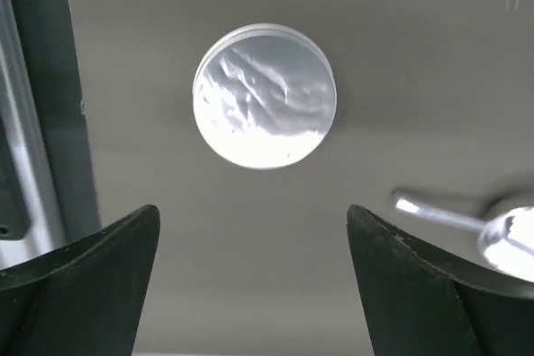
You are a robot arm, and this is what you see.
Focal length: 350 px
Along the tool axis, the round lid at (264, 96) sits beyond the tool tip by 0.085 m.
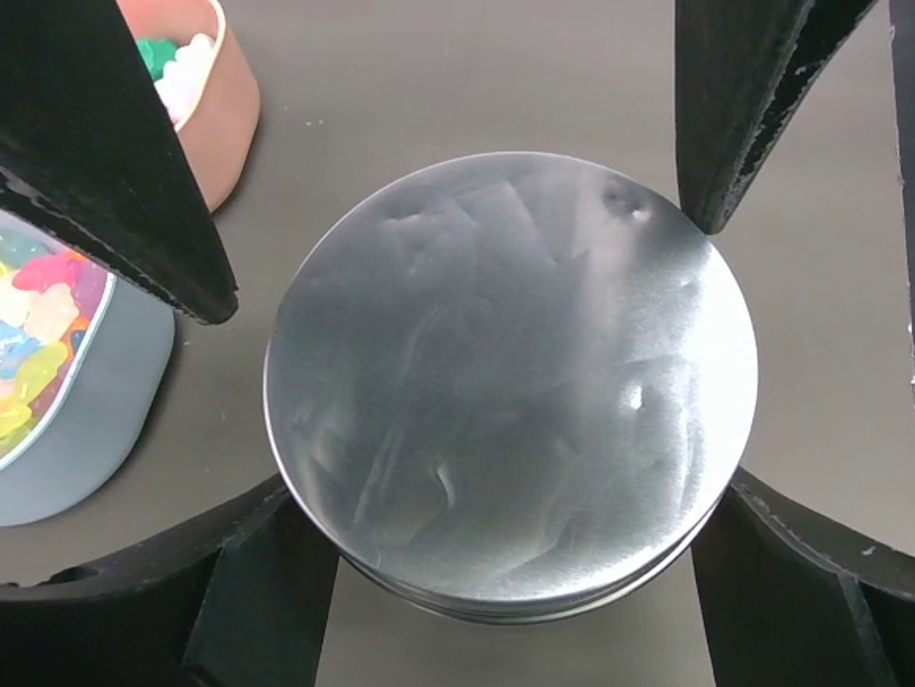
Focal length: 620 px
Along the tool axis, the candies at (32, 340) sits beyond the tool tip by 0.063 m.
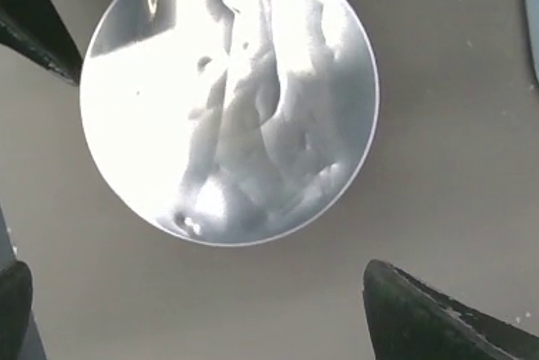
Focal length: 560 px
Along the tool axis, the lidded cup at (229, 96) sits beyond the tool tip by 0.041 m.
